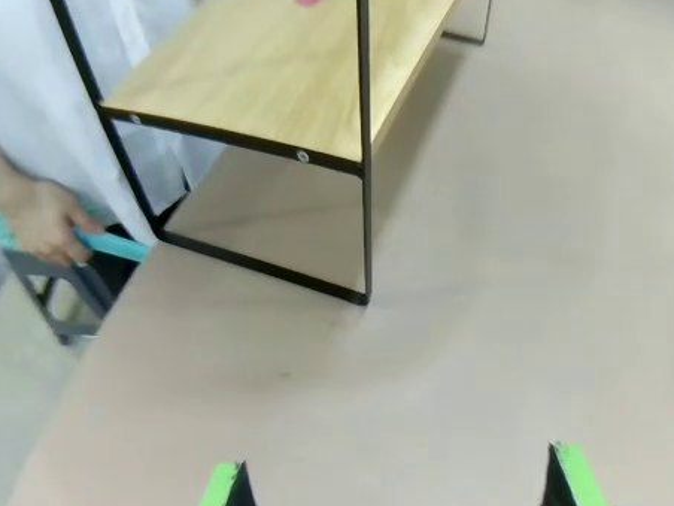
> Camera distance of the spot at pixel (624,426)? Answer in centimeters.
Roughly 35.6 cm.
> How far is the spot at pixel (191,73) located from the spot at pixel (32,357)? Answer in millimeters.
Roughly 1346 mm.
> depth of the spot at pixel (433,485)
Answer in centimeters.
Roughly 34.5 cm.
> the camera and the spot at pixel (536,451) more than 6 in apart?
Yes.
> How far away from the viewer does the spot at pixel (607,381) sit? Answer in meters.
Roughly 0.379 m.
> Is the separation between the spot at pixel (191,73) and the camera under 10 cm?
No.
